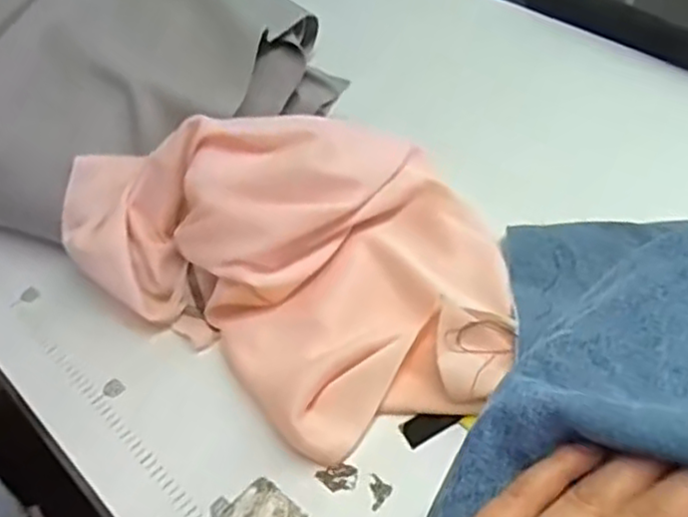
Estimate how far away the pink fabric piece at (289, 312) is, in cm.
41.0
